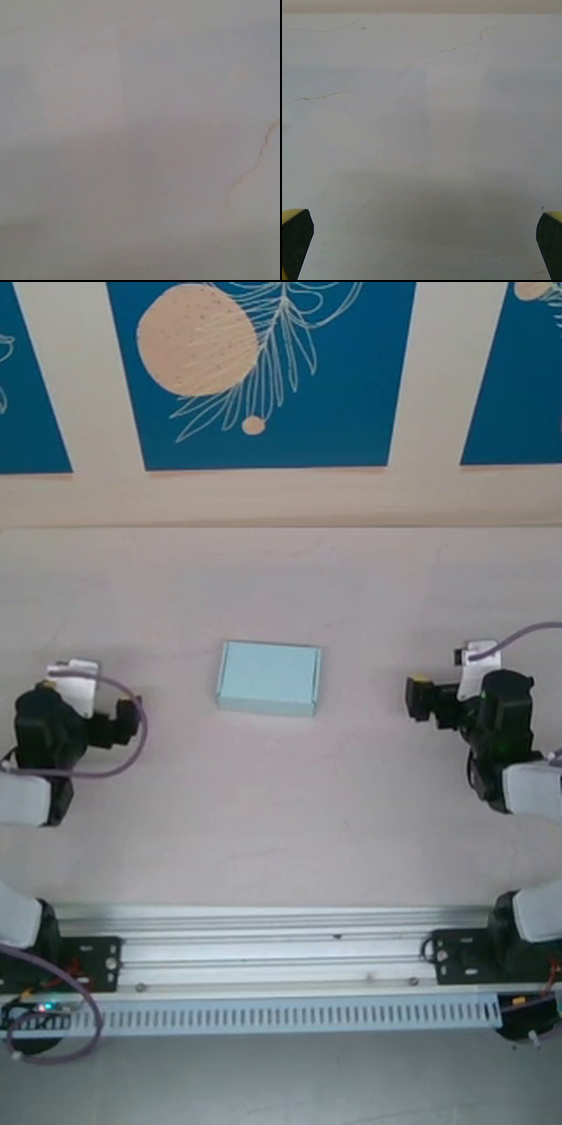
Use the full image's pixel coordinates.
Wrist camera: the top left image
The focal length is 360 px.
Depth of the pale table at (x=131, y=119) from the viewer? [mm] around 223 millimeters
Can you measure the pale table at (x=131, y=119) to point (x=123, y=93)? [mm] around 26 millimeters
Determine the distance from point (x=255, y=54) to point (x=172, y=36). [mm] around 64 millimeters
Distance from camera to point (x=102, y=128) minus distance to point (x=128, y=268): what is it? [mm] around 60 millimeters
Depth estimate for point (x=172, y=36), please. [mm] around 283 millimeters
